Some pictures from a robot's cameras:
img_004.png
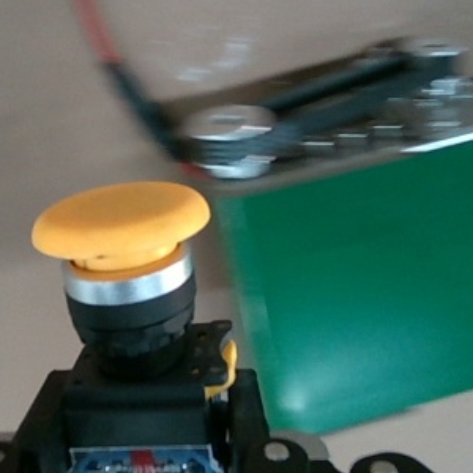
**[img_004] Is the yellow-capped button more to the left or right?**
left

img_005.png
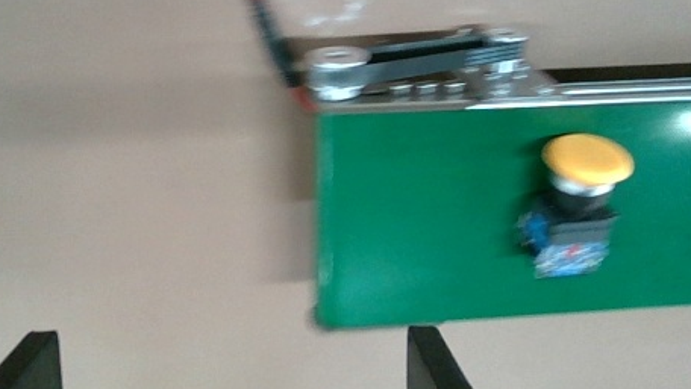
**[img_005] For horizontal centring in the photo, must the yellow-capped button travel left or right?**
left

